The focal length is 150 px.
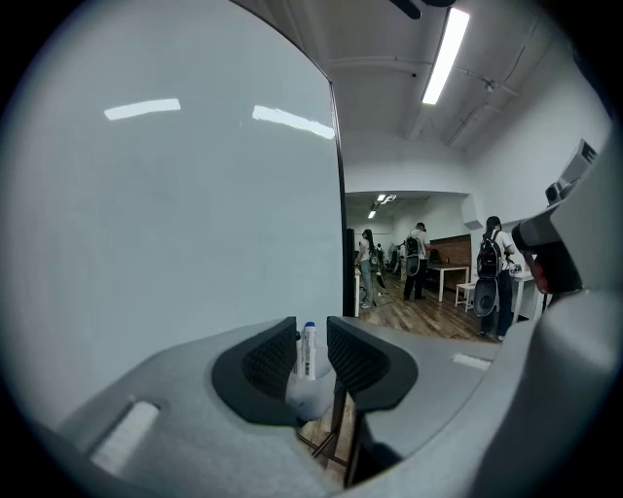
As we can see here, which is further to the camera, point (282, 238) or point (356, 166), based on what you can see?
point (356, 166)

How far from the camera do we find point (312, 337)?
0.722 ft

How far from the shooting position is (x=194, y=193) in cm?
11.3

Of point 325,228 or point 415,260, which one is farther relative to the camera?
point 415,260

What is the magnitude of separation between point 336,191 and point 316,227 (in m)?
0.12

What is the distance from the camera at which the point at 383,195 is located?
2507 millimetres

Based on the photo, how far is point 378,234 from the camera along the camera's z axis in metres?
3.79

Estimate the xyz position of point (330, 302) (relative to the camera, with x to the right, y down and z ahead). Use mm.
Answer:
(42, 114, 290)

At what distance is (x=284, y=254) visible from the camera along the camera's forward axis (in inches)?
7.96

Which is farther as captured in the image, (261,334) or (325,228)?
(325,228)

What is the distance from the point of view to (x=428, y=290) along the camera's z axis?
119.02 inches

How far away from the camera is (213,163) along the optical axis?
0.411 ft

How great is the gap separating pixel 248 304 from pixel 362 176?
9.108 ft

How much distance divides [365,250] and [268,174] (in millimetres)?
2715

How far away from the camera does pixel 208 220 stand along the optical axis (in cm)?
12.5

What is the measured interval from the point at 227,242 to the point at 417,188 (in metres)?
2.98

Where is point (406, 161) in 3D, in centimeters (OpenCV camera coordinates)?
(173.8, -153.2, 216.0)

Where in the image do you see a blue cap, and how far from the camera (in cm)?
(310, 324), 23.1 cm
